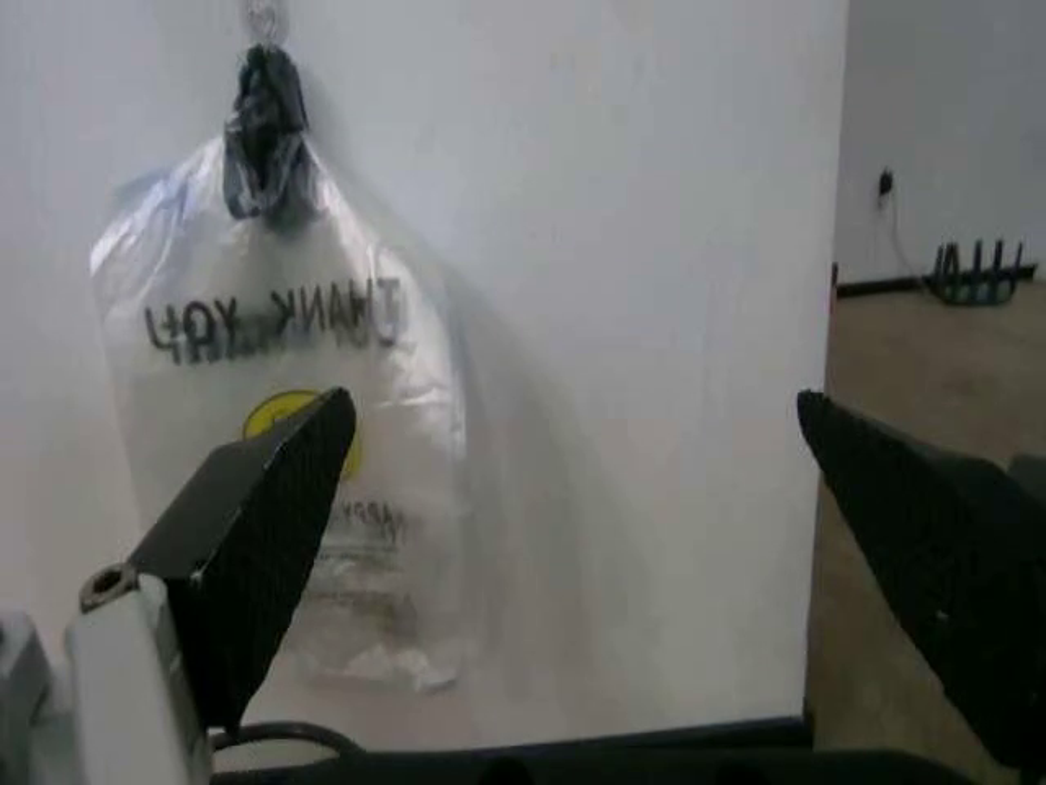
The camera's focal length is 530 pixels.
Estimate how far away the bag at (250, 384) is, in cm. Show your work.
Real span ≈ 30.7 cm
Edge pixels: (118, 410), (452, 346)
Span in pixels = √((452 - 118)² + (410 - 346)²) = 340 px
Distance = focal length × real span / span in pixels = 530 × 30.7 / 340 = 47.9 cm
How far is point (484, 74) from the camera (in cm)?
46.4
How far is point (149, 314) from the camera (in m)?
0.46
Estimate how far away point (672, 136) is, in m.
0.48
